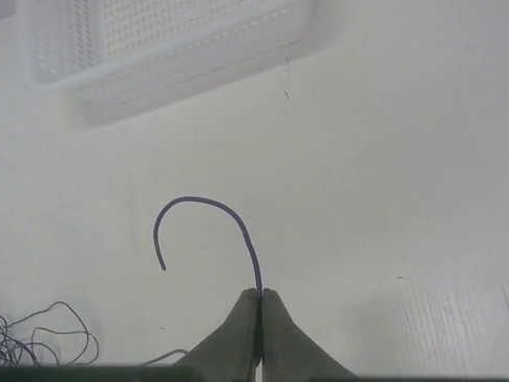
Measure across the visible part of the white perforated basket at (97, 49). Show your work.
Physical span ≈ 28.6 cm
Opposite edges: (22, 50), (268, 50)
Span in the image = 268 - 22 = 246 px
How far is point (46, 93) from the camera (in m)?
0.452
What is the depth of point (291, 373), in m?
0.076
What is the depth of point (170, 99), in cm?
53.1
